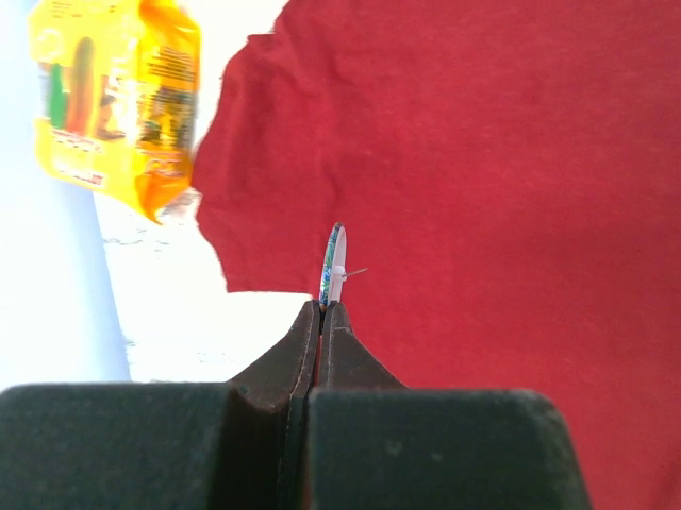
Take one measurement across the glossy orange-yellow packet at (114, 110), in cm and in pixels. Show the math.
Physical size ~ 13.4 cm
Endpoints: (40, 110), (195, 110)
Apparent size = 195 - 40 = 155 px
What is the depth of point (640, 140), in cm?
21.9
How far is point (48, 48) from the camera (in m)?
0.333
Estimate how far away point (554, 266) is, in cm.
25.2
